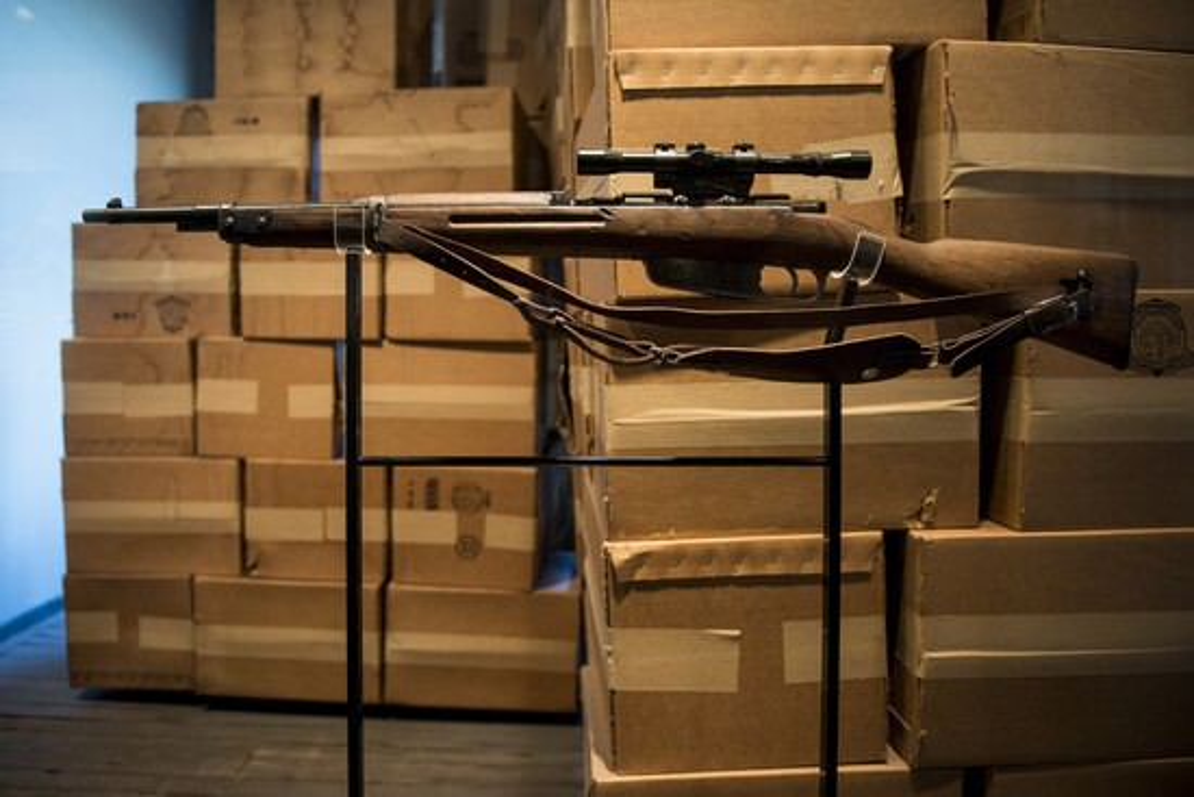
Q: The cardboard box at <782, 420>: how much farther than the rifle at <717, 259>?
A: ~0.6 feet
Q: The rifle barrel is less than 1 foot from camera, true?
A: no
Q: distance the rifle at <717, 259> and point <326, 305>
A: ~3.3 feet
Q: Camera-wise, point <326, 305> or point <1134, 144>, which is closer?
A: point <1134, 144>
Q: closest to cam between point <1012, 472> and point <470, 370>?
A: point <1012, 472>
